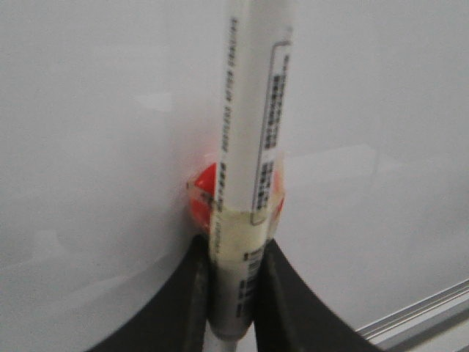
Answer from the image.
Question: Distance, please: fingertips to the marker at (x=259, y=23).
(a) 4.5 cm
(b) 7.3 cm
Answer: (b)

